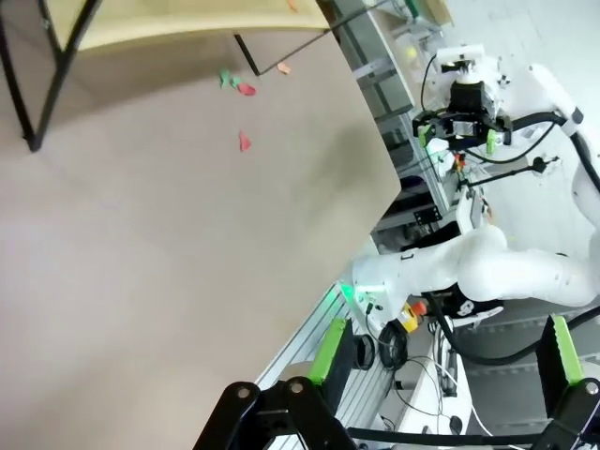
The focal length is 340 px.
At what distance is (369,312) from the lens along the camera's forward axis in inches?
33.07

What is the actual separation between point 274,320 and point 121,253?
0.272 meters

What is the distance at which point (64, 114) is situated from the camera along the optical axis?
0.291m

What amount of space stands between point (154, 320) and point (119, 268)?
7.1 centimetres

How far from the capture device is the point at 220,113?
53.2 centimetres

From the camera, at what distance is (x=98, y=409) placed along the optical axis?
25.8 centimetres

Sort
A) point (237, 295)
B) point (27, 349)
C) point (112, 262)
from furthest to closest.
point (237, 295), point (112, 262), point (27, 349)

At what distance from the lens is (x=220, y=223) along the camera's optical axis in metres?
0.485

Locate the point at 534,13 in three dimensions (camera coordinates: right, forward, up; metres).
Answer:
(1.898, 1.873, 1.905)

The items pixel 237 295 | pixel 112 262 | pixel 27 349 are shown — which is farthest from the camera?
pixel 237 295

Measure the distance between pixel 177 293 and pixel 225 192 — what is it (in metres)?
0.185

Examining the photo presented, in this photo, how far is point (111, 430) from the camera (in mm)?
259

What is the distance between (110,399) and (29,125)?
0.959 feet

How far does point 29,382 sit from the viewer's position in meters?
0.205

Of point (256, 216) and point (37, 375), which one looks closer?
point (37, 375)

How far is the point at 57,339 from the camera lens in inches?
9.63

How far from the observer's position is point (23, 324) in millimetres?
218

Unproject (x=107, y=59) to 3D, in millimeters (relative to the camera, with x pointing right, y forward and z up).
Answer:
(-265, 349, 243)

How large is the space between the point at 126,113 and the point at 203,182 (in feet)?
0.499

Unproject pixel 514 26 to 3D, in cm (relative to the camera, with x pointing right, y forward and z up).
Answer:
(172.9, 203.0, 179.9)

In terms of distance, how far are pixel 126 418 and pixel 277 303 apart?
31.3 centimetres

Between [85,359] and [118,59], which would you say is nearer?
[85,359]

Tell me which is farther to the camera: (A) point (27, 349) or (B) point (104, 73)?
(B) point (104, 73)
